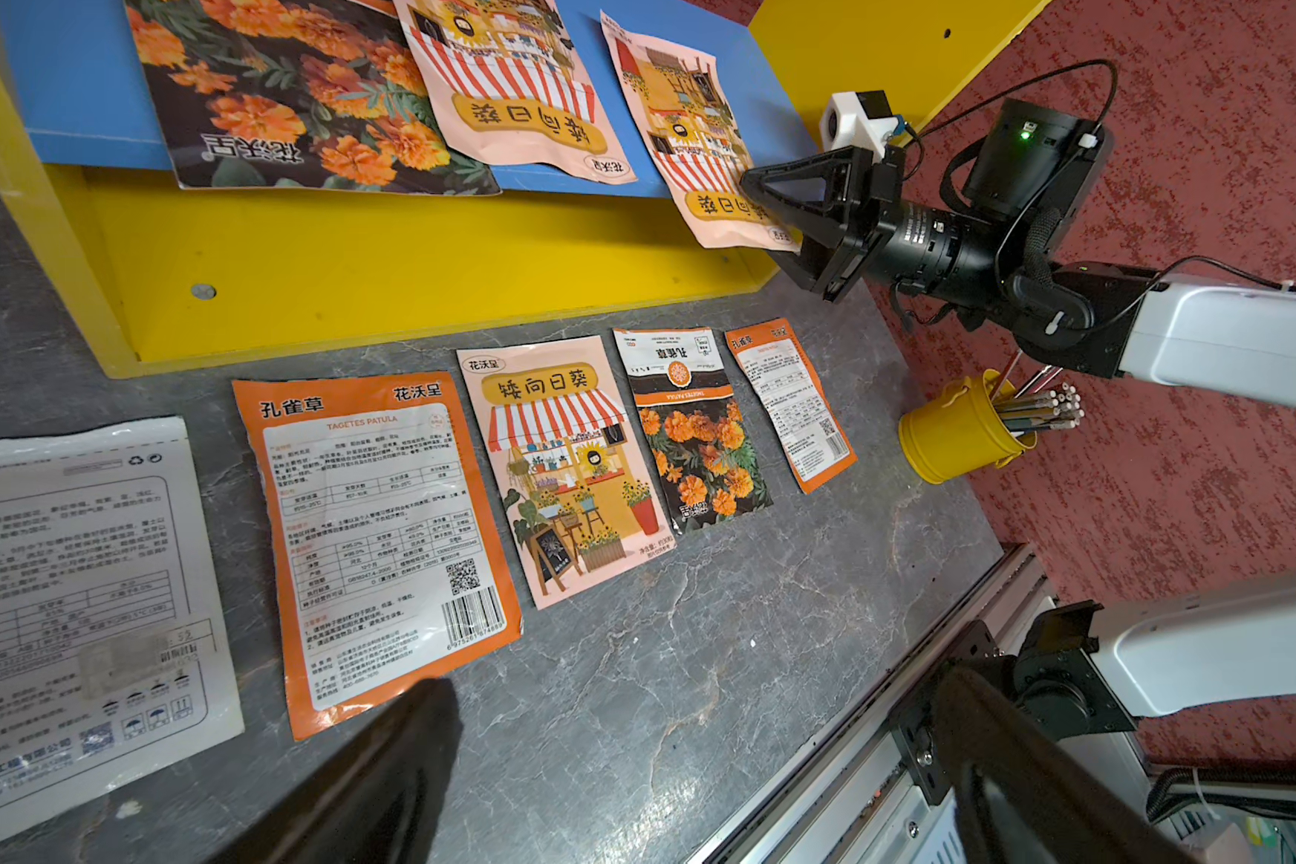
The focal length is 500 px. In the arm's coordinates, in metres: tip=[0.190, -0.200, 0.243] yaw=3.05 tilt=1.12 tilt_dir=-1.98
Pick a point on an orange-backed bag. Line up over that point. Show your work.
Orange-backed bag: pixel (391, 564)
Going straight down, the gripper lands at: (448, 730)
Gap right in the image ≈ -0.048 m
Gap up in the image ≈ 0.072 m
Image right, in the arm's axes = (cos(yaw), sin(yaw)) = (cos(3.05), sin(3.05)) = (-0.996, 0.091)
Image up, in the arm's axes = (-sin(yaw), cos(yaw)) = (-0.091, -0.996)
Move = gap right * image right + gap up * image up = -0.048 * (-0.996, 0.091) + 0.072 * (-0.091, -0.996) = (0.041, -0.076) m
Goal = tip + move = (0.190, -0.200) + (0.041, -0.076) = (0.231, -0.276) m
Distance to move = sqrt(0.041^2 + (-0.076)^2) = 0.086 m
Lined up before the move (within 0.02 m)? 0.086 >= 0.02, so no
